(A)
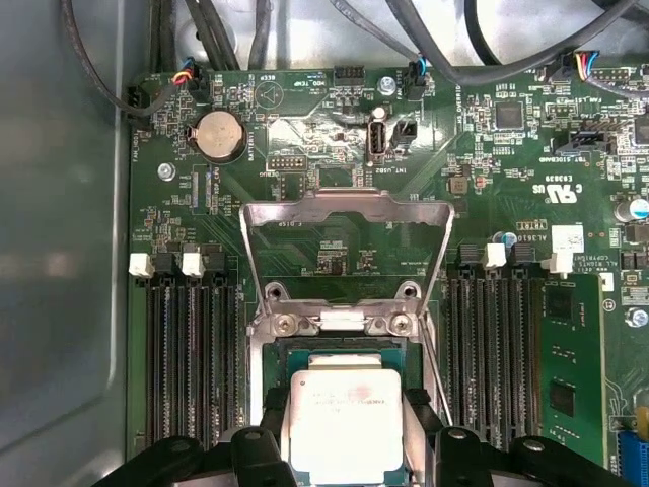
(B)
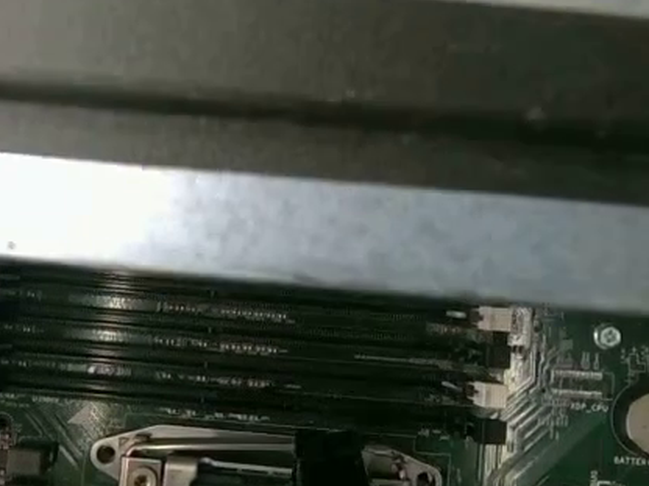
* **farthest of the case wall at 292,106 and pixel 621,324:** pixel 621,324
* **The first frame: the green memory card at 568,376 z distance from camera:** 14 cm
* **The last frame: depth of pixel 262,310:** 18 cm
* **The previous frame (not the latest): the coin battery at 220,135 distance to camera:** 17 cm
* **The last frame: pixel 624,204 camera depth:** 4 cm
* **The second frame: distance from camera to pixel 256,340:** 18 cm
